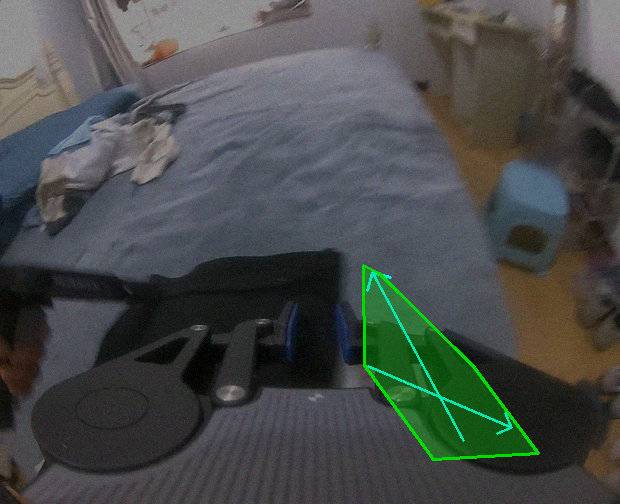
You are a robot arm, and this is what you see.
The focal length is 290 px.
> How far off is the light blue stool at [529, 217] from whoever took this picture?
Approximately 26.8in
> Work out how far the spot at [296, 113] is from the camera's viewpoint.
Approximately 27.9in
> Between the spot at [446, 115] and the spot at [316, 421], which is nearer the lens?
The spot at [316, 421]
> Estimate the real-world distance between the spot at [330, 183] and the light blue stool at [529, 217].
Approximately 25.3in
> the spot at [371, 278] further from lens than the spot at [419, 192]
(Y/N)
N
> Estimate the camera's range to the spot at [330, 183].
Approximately 18.8in
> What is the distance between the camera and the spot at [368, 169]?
Approximately 19.0in
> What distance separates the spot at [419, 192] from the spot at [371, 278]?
Approximately 7.1in
